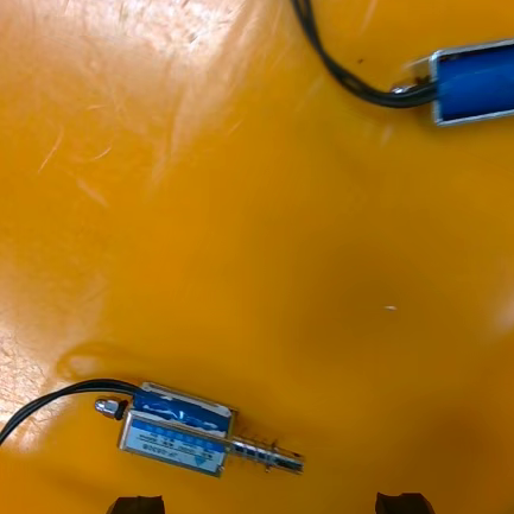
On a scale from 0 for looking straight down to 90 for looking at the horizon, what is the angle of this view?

15°

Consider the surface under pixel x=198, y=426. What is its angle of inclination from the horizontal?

66°

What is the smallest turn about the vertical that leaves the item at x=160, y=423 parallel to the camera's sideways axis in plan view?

18°

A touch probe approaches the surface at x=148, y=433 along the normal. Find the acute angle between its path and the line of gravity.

6°

